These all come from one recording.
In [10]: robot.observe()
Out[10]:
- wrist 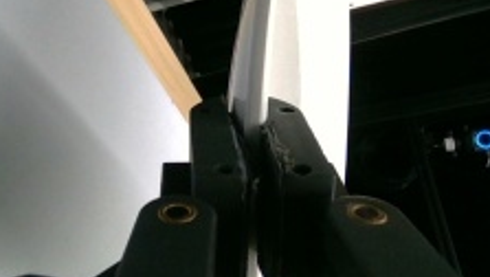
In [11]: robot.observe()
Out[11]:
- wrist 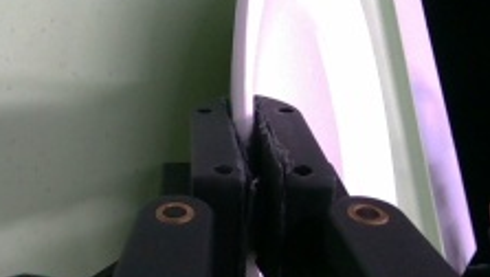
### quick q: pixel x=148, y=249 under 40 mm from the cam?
No.

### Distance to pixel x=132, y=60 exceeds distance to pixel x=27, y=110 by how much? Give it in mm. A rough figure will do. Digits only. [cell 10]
120

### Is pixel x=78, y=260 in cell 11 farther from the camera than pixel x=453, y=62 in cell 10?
No.

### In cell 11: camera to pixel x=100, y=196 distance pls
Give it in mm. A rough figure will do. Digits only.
117

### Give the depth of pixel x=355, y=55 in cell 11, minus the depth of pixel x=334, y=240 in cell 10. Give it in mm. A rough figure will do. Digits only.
178

